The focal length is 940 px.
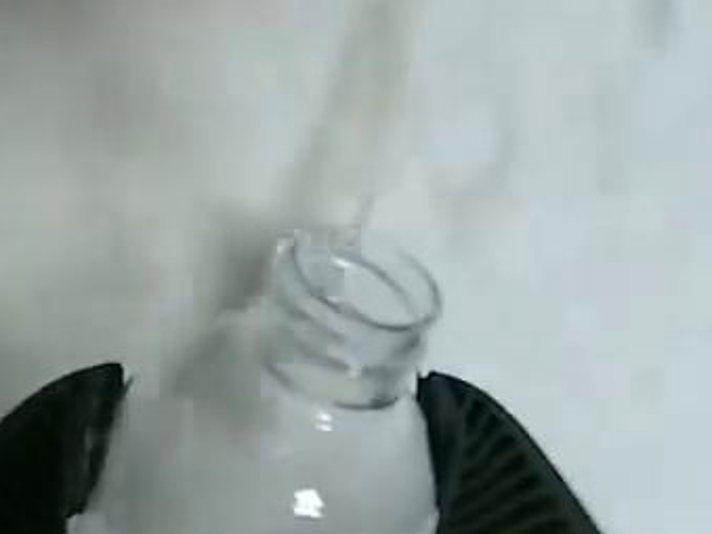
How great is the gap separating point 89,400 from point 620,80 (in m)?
0.105

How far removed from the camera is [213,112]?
157 millimetres

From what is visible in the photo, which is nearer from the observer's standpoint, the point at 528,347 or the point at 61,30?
the point at 61,30

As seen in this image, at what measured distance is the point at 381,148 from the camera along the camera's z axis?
6.52 inches

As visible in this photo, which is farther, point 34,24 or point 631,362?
point 631,362

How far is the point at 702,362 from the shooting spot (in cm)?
20.5

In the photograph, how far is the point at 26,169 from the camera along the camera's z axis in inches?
6.07

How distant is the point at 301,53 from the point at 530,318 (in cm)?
7.2

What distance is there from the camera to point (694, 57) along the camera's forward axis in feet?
0.555

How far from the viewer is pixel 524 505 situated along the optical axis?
0.354ft

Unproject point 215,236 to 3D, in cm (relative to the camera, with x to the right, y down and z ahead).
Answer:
(-2.5, -0.5, 16.8)

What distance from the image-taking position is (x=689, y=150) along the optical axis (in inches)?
7.02

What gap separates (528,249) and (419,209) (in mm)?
24

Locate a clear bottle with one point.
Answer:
[282,518]

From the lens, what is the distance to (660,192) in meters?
0.182

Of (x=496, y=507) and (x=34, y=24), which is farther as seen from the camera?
(x=34, y=24)

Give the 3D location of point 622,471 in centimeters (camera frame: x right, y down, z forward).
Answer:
(6.0, 4.6, 21.8)
